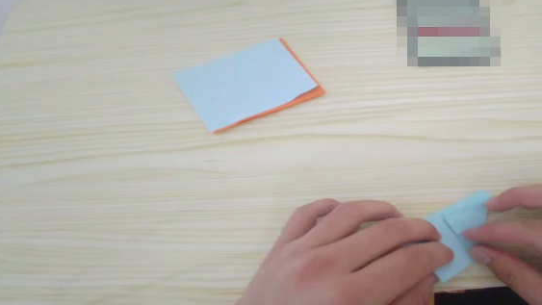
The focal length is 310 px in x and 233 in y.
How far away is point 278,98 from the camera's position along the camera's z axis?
265mm

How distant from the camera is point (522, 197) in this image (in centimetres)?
15.4

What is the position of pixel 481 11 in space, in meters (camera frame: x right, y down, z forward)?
(0.185, -0.172, 0.233)

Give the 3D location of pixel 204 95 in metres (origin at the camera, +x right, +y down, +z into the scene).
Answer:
(-0.050, -0.062, 0.281)

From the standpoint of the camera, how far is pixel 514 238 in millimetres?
146

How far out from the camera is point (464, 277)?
17.8cm

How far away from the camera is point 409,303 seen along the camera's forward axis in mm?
157

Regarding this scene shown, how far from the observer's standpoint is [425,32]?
253 millimetres

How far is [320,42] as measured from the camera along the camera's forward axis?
283 mm

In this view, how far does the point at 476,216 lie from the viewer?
18.6 cm

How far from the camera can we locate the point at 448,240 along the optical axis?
0.19 m

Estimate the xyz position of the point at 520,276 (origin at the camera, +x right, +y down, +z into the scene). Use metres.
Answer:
(0.145, 0.100, 0.146)

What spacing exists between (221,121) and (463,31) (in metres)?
0.24
